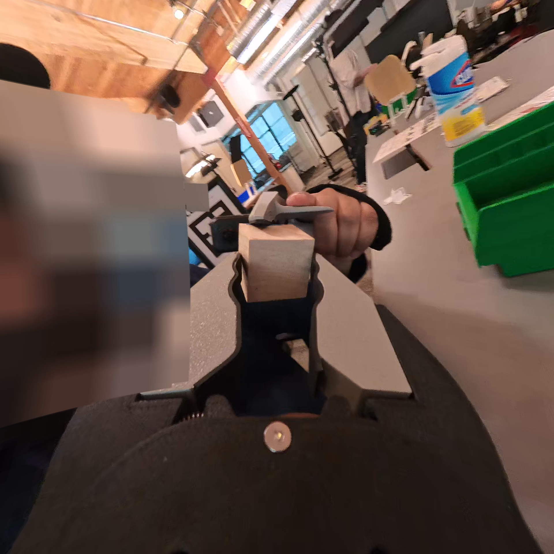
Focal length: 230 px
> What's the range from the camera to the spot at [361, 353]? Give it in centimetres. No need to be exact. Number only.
7
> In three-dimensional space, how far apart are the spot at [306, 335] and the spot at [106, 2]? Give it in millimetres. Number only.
4343
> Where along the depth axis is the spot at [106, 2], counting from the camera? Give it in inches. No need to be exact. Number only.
103
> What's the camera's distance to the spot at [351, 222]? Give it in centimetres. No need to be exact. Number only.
21
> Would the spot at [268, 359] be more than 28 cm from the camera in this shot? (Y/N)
Y
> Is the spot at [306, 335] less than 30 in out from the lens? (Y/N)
Y
